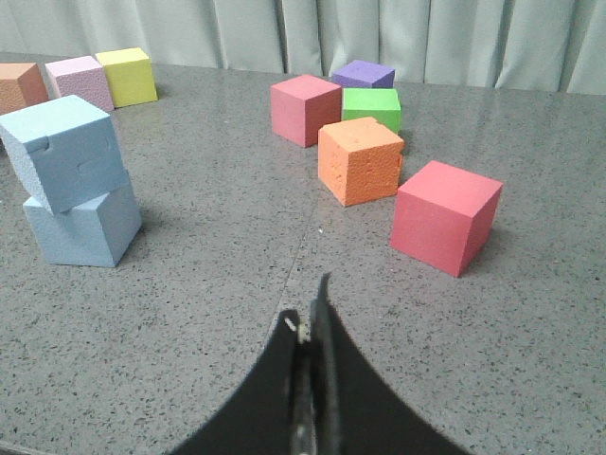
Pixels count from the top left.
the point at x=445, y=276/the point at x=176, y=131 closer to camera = point at x=445, y=276
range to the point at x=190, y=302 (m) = 0.35
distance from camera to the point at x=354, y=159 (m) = 0.42
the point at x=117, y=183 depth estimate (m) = 0.38
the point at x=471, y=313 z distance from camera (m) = 0.34
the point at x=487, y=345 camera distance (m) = 0.32
